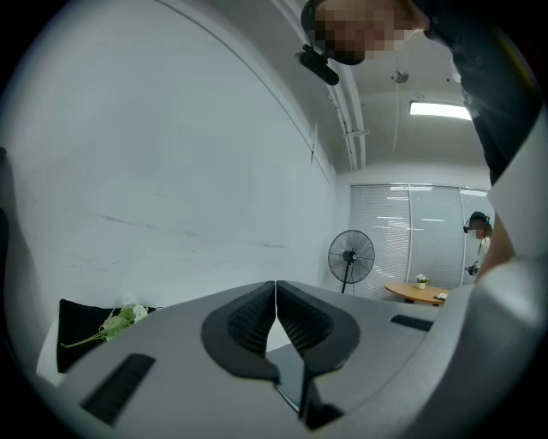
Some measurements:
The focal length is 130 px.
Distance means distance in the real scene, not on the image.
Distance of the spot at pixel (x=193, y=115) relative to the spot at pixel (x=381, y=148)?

3.33 meters

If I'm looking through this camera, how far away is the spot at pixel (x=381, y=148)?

2.12 meters

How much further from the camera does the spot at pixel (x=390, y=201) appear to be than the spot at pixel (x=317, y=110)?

0.36 meters

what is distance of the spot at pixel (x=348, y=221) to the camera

2.29 meters

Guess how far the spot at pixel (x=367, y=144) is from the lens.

2.30 meters

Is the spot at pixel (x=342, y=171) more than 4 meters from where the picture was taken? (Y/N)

N

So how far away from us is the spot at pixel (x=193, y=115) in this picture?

0.39 meters

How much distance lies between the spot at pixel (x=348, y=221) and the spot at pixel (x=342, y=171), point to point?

1.10 meters

